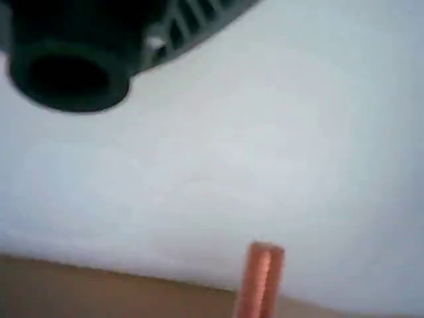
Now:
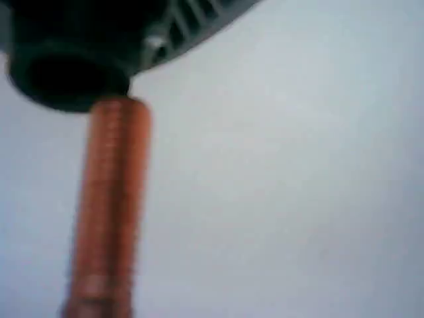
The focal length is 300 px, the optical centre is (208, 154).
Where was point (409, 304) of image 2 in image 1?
out of view
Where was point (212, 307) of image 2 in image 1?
out of view
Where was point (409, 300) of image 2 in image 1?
out of view
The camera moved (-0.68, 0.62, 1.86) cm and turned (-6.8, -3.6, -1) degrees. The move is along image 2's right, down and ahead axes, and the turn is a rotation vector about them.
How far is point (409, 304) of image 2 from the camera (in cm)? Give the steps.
Same point in image 1: out of view, so can't triangulate
Depth by eye ≈ 16.5 cm
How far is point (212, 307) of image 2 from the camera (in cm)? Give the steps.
Same point in image 1: out of view, so can't triangulate
Depth by eye ≈ 18.7 cm
